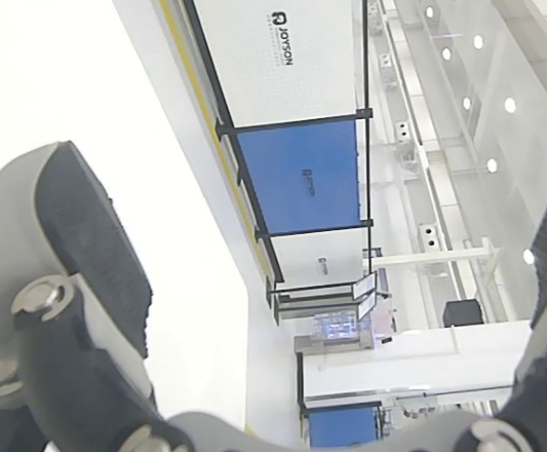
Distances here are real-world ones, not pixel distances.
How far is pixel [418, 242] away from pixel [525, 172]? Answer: 1.57 m
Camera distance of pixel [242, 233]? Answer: 3.56 m
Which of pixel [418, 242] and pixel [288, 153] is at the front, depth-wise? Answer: pixel [288, 153]
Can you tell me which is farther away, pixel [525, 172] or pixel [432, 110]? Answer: pixel [432, 110]
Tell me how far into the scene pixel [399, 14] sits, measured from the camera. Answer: 6.64 m
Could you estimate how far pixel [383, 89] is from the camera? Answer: 6.43 m
